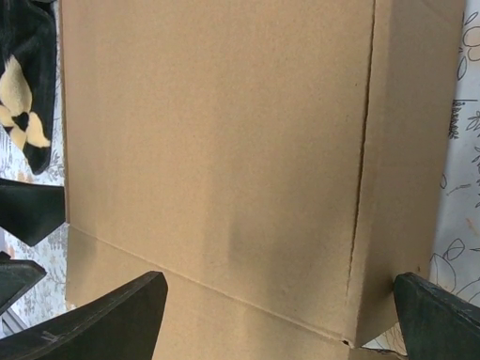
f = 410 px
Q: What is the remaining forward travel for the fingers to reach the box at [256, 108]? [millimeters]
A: About 53 millimeters.
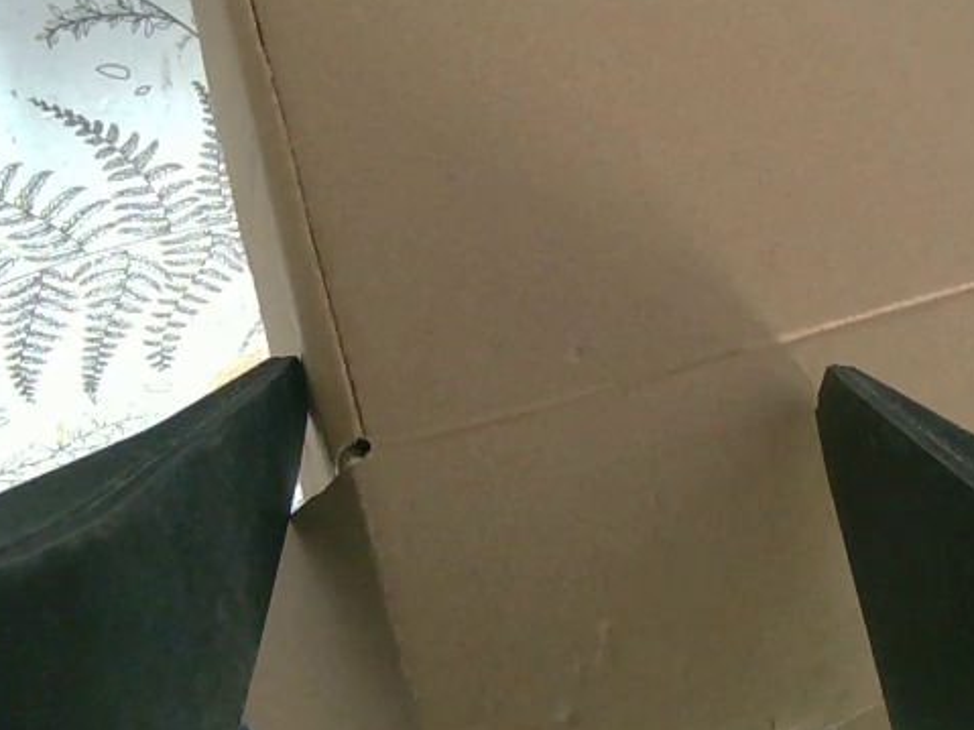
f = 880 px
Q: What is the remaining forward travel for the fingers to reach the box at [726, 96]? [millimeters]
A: About 55 millimeters.
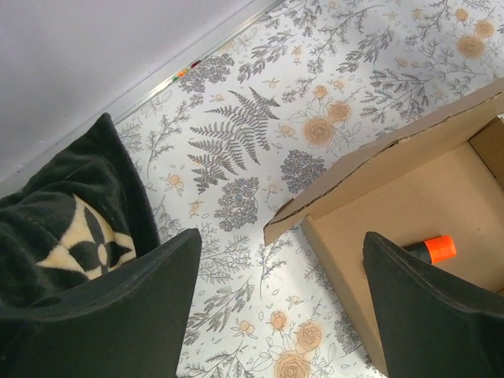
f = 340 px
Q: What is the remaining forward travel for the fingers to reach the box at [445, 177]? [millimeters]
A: About 213 millimeters.
